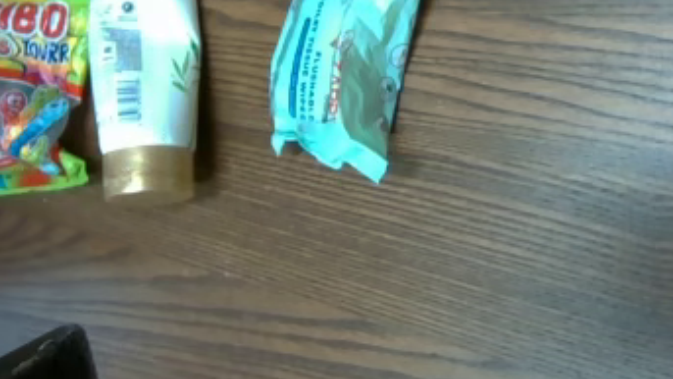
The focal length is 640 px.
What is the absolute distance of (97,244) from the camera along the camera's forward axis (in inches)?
17.85

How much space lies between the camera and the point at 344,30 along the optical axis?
0.952 ft

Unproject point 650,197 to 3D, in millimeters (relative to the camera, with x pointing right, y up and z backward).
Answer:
(135, -4, -263)

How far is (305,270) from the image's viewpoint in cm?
36.3

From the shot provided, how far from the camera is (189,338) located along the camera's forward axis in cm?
41.2

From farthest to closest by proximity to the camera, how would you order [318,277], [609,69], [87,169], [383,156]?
[87,169], [318,277], [383,156], [609,69]

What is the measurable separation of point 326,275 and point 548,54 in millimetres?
166

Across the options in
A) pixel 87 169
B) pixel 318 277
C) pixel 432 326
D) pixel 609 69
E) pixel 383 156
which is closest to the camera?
pixel 609 69

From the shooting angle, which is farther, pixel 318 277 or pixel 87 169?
pixel 87 169

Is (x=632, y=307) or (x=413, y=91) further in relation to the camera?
(x=413, y=91)

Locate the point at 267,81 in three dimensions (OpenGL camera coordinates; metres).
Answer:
(-0.039, 0.063, -0.369)

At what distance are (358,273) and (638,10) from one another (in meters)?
0.190

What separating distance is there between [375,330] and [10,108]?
286 mm

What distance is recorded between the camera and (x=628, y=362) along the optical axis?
27.4 centimetres

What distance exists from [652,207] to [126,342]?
338 mm

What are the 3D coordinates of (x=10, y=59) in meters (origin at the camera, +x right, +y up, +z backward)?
(-0.223, 0.090, -0.452)

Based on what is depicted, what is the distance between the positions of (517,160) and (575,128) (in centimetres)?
3.1

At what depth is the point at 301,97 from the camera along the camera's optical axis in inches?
11.90

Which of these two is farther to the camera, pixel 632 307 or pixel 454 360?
pixel 454 360

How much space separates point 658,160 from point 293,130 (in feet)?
0.555

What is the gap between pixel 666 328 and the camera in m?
0.265

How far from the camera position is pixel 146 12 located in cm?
37.1

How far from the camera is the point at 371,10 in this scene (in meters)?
0.290
